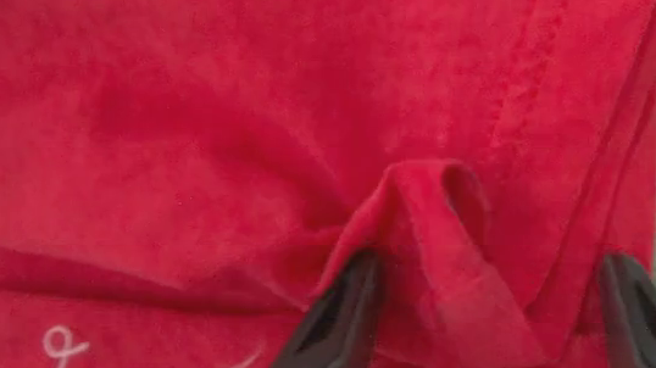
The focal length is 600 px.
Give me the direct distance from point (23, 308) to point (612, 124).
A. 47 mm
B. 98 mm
B. 98 mm
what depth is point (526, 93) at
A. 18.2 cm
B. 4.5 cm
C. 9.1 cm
C. 9.1 cm
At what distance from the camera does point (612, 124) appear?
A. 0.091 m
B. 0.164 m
A. 0.091 m
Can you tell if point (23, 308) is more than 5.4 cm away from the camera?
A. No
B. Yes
B. Yes
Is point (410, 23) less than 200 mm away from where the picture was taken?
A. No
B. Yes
B. Yes
